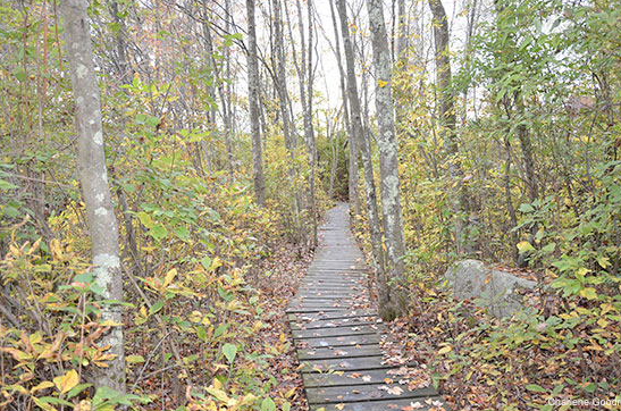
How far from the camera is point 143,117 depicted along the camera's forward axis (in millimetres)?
2809

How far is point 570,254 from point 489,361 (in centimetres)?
151

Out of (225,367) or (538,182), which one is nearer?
(225,367)

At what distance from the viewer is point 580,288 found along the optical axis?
2.36 metres

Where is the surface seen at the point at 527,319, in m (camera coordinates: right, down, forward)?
(1.87, 0.98, 3.15)

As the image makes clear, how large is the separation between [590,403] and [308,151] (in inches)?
488

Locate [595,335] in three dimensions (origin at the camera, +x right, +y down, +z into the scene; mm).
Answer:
(2005, 914, 2565)

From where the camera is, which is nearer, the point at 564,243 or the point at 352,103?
the point at 564,243

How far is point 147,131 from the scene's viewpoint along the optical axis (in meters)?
2.78

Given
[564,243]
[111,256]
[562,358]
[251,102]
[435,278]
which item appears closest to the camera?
[111,256]

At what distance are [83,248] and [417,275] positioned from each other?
431cm

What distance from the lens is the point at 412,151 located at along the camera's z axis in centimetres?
725

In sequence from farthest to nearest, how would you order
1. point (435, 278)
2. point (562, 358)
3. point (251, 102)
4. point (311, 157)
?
point (311, 157) > point (251, 102) > point (435, 278) > point (562, 358)

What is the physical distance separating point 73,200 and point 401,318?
14.6 ft

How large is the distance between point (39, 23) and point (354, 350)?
449 cm

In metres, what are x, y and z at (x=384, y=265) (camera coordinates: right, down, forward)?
(1.16, 0.93, 5.78)

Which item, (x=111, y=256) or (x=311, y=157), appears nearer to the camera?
(x=111, y=256)

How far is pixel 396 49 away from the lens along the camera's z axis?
16329 mm

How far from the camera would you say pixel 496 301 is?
399cm

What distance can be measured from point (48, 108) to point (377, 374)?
4088 millimetres

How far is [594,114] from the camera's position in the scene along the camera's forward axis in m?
3.23

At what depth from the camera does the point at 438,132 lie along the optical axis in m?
6.45

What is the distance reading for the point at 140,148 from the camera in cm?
310
